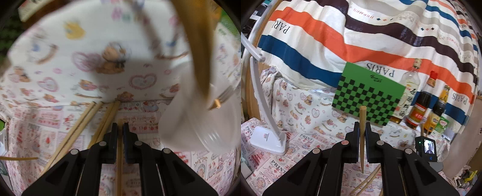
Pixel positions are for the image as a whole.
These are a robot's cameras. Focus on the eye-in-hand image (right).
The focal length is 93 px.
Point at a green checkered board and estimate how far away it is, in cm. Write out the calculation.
Pixel: (369, 96)
Edge pixels: (338, 83), (395, 107)
Size in pixels = √((395 - 338)² + (107 - 83)²) = 62 px
Real size ≈ 17.2 cm
Distance = focal length × real size / size in pixels = 93 × 17.2 / 62 = 25.8 cm
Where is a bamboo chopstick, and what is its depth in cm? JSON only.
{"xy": [362, 120], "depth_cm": 10.3}
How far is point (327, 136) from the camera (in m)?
0.31
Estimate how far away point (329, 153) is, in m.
0.07
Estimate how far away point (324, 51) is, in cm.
25.3
